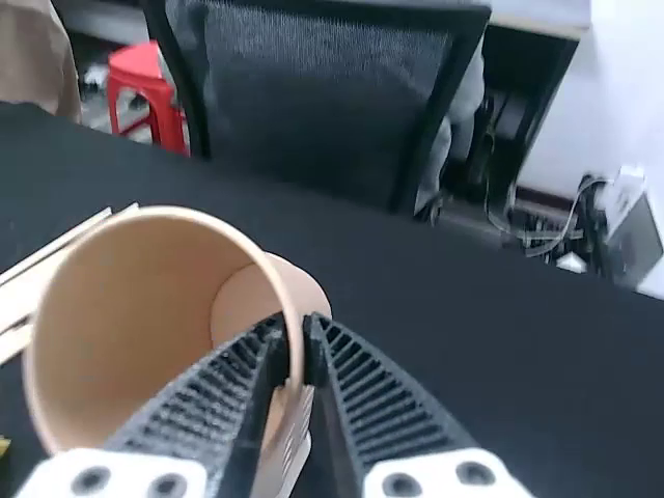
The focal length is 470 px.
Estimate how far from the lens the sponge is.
No sponge in view, so I can't say.
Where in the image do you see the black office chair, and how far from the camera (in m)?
<321, 92>, 0.680 metres
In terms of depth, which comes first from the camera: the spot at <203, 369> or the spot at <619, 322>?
It's the spot at <203, 369>.
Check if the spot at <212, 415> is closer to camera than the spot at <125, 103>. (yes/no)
yes
